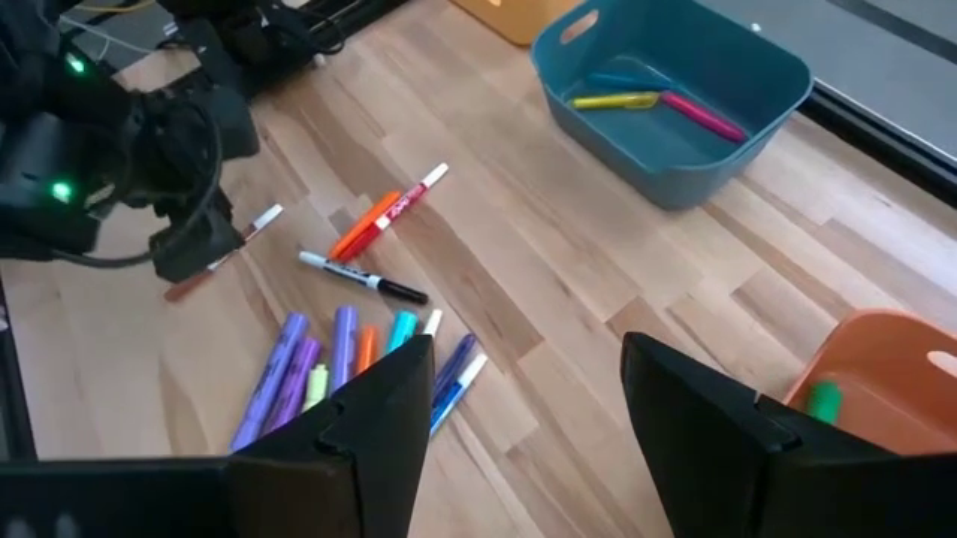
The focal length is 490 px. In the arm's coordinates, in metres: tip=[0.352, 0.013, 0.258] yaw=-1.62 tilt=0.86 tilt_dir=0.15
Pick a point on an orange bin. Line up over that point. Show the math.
Orange bin: at (882, 374)
Going straight down, the gripper lands at: (588, 467)
Error right in the picture ≈ 0.200 m
Error up in the picture ≈ 0.053 m
Picture right, in the arm's axes = (cos(yaw), sin(yaw)) = (cos(-1.62), sin(-1.62)) = (-0.049, -0.999)
Picture up, in the arm's axes = (-sin(yaw), cos(yaw)) = (0.999, -0.049)
Move = error right × picture right + error up × picture up = 0.200 × (-0.049, -0.999) + 0.053 × (0.999, -0.049) = (0.043, -0.202) m
Target = tip + move = (0.352, 0.013) + (0.043, -0.202) = (0.395, -0.189) m
Distance to move = √(0.043² + (-0.202)²) = 0.207 m
Lined up before moving (within 0.02 m)? 0.207 ≥ 0.02, so no
